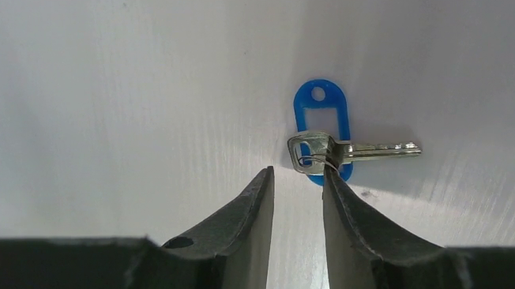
Prompt: how far sideways is the blue tag from the tool tip
(Unit: cm)
Response: right: 1.5

Prompt: I need the approach-axis distance from the fingertips to the blue tag. (Unit: cm) Just the number.
Response: 2.0

